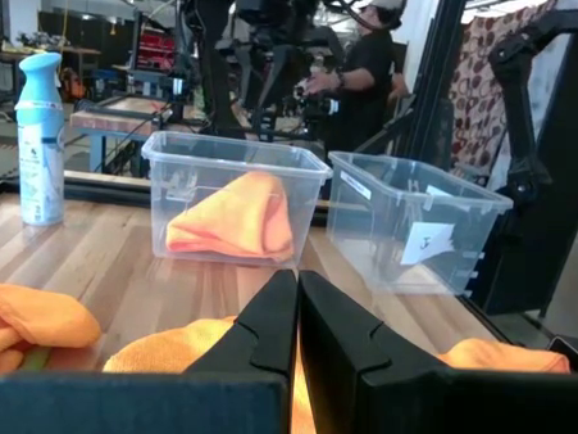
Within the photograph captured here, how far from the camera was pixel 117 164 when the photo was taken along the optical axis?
199.4 cm

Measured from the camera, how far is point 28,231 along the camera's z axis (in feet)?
1.865

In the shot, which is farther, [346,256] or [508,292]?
[508,292]

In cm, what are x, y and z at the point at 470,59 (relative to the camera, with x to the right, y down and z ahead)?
(153.6, -133.1, 361.4)

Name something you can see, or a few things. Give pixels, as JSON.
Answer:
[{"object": "person", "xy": [368, 62]}]

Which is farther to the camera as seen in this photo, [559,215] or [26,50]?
[26,50]

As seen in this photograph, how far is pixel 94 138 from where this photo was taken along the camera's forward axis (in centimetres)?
167.6

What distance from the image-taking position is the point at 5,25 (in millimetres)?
4374

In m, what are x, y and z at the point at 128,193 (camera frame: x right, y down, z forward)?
(-0.298, -0.044, 0.753)

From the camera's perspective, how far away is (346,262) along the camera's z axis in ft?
2.159

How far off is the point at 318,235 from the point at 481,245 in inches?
11.12

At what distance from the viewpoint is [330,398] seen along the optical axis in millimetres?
75

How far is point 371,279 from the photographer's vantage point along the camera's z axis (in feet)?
1.923

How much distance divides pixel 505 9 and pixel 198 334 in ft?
12.135

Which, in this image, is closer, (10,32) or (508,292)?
(508,292)

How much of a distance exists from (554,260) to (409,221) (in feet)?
8.302

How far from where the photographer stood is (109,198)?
737 mm

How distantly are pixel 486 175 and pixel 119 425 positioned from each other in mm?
3194
